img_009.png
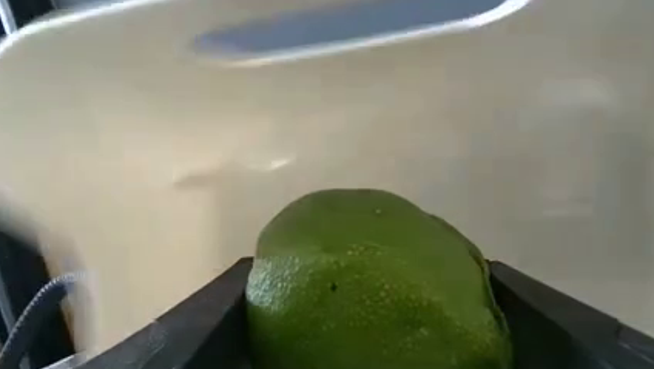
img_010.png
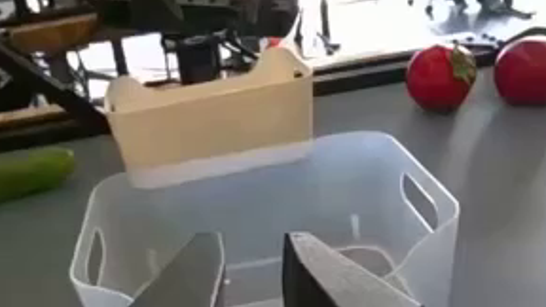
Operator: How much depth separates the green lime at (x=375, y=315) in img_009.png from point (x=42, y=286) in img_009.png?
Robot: About 133 mm.
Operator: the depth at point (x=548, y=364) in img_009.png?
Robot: Approximately 75 mm.
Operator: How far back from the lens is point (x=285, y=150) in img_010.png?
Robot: It's roughly 410 mm from the lens.
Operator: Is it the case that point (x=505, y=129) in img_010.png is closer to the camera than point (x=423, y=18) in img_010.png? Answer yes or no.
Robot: Yes.
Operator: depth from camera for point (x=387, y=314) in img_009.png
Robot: It's about 75 mm away.
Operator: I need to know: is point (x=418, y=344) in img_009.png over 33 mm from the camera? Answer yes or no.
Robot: Yes.
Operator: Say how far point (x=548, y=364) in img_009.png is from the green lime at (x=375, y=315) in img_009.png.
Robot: That's roughly 27 mm.
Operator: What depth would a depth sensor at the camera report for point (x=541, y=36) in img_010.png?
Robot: The depth is 636 mm.
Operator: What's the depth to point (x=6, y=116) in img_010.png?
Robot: Somewhere near 754 mm.
